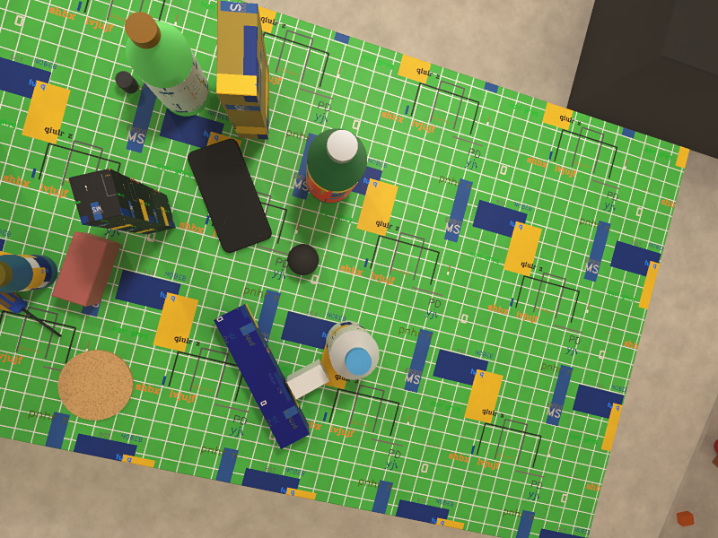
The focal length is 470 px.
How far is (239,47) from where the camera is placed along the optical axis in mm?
466

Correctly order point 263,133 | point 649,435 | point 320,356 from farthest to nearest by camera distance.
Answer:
point 649,435
point 320,356
point 263,133

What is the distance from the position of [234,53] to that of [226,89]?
0.121 ft

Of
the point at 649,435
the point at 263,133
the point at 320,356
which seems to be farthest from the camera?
the point at 649,435

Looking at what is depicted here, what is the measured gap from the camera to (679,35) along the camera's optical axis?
1124 mm

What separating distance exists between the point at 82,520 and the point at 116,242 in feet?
3.87

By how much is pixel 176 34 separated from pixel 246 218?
0.758ft

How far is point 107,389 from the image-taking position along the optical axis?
2.041 ft

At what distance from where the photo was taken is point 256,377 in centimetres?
61.4

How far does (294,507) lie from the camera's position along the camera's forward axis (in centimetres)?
143.9

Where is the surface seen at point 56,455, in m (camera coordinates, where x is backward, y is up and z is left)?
(-1.350, -0.541, 0.876)

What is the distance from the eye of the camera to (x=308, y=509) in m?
1.44

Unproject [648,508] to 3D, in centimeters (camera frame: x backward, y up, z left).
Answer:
(-158.9, -81.8, -98.6)

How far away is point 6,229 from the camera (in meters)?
0.61

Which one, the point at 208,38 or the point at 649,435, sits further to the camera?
the point at 649,435

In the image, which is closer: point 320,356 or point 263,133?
point 263,133

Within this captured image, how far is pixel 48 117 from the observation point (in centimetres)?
60.9

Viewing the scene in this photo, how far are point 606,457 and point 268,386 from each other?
528 millimetres

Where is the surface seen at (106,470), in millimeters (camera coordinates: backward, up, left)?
(-1368, -591, 741)

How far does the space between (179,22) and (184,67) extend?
6.60 inches

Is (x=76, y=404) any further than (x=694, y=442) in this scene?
No

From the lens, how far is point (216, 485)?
140.8cm

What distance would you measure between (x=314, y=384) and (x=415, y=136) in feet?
1.23
